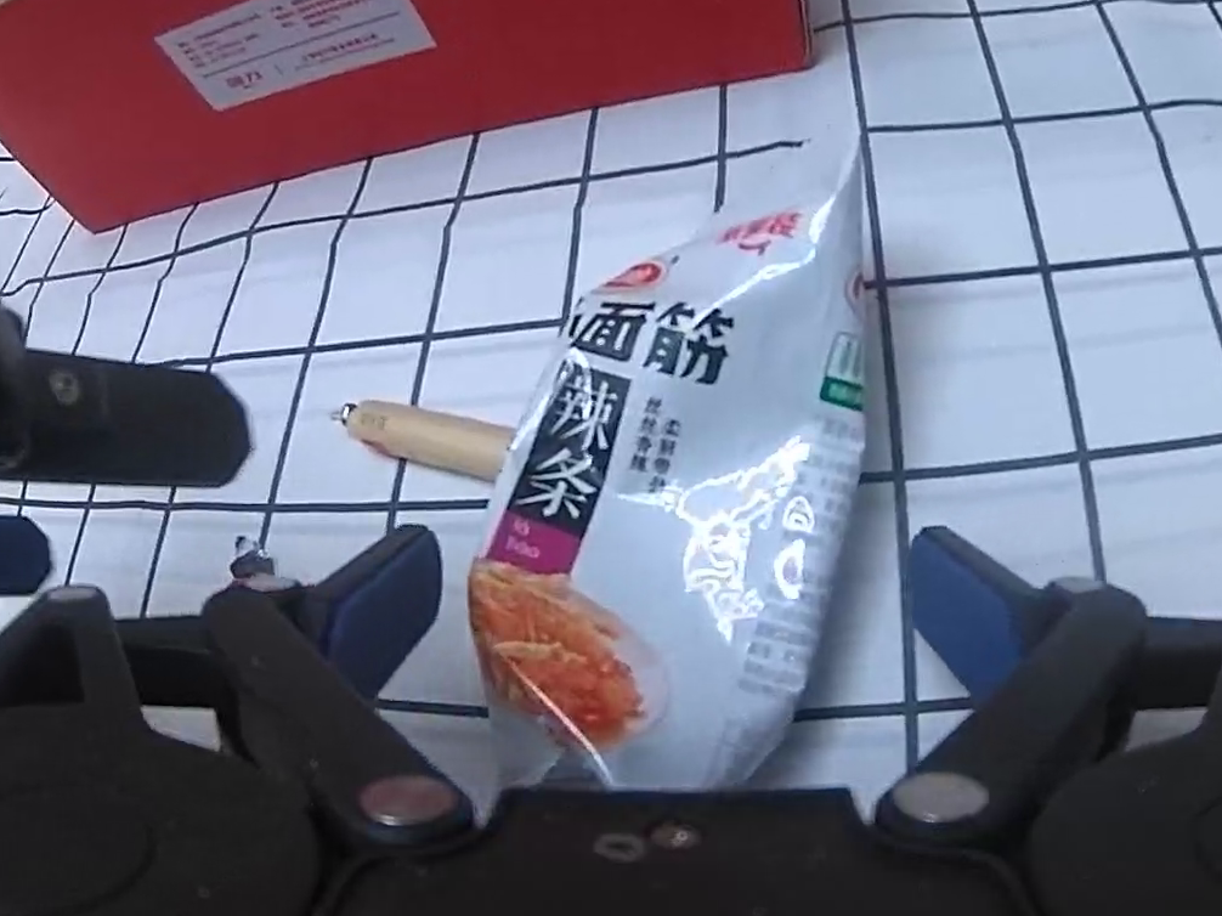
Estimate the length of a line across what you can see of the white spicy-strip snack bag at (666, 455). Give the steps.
Physical size ≈ 6.0 cm
Opposite edges: (522, 421), (852, 499)
Size in the image = √((852 − 522)² + (499 − 421)²) = 339 px
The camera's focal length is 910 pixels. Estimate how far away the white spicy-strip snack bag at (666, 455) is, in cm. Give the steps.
Distance = focal length × physical size ÷ size in the image = 910 × 6.0 ÷ 339 = 16.1 cm
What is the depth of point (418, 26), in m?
0.227
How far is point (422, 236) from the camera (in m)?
0.247
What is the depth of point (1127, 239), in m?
0.192
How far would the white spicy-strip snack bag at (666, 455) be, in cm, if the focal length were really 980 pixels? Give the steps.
Distance = focal length × physical size ÷ size in the image = 980 × 6.0 ÷ 339 = 17.3 cm
